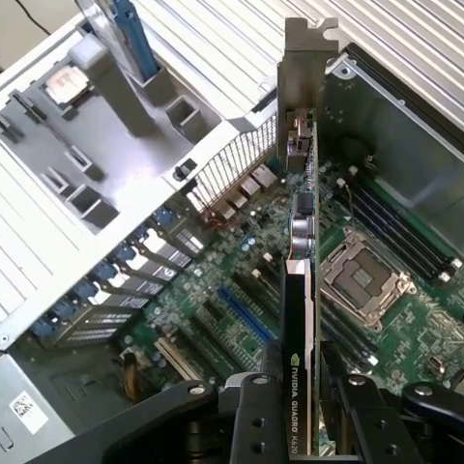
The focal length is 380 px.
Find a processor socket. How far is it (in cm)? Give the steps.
Pixel: (362, 282)
Endpoints: (332, 252), (390, 306)
Apparent span = sqrt((390 - 332)**2 + (306 - 252)**2) = 79 px
Actual span ~ 8.3 cm
Depth = focal length * actual span / apparent span = 380 * 8.3 / 79 = 39.9 cm
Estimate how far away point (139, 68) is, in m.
0.43
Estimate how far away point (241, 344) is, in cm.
39.7
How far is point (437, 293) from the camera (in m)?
0.40
